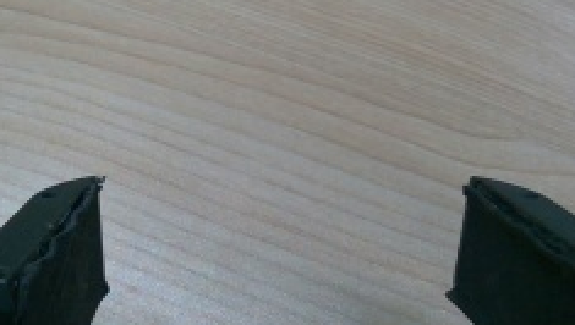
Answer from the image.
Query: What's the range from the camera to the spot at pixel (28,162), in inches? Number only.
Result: 5.7
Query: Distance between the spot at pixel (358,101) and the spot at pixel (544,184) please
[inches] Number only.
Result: 2.2
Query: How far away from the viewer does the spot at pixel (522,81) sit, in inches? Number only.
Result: 6.8
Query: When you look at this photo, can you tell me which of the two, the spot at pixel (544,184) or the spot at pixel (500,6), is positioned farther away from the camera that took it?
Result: spot at pixel (500,6)
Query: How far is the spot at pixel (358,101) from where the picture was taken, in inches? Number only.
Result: 6.5
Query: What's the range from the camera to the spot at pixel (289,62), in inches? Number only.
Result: 6.7
